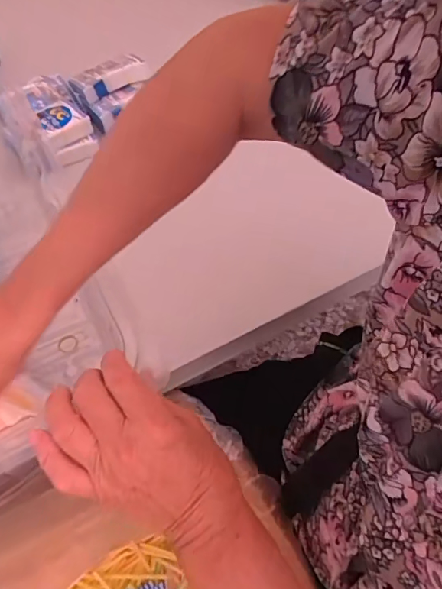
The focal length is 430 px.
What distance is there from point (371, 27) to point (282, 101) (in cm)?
5.6

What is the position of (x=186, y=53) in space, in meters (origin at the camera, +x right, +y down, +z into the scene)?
(-0.021, -0.148, 0.258)

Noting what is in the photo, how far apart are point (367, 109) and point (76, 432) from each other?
243 millimetres

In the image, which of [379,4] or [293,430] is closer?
[379,4]

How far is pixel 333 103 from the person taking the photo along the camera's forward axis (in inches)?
8.93

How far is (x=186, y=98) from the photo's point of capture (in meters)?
0.27

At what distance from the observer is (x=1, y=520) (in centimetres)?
37.1

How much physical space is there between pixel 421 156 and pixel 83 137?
50.2cm

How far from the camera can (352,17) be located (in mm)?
211

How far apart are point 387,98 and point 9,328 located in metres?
0.26

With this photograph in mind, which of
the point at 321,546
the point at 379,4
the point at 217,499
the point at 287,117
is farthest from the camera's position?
the point at 321,546

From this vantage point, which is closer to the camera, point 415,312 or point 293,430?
point 415,312

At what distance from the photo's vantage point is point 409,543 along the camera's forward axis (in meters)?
0.26

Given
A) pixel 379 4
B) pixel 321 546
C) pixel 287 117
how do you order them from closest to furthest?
pixel 379 4 < pixel 287 117 < pixel 321 546

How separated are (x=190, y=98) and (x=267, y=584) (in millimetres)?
294

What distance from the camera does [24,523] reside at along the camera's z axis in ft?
1.22

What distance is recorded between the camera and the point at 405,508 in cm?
27.4

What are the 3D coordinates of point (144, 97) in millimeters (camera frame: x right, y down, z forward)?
(-48, -124, 265)

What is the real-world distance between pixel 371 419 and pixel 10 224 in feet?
1.63

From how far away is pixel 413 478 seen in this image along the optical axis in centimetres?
26.9

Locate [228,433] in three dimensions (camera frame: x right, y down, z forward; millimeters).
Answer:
(6, 130, 415)

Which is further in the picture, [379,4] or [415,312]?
[415,312]

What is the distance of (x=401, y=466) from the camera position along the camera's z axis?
0.27 m
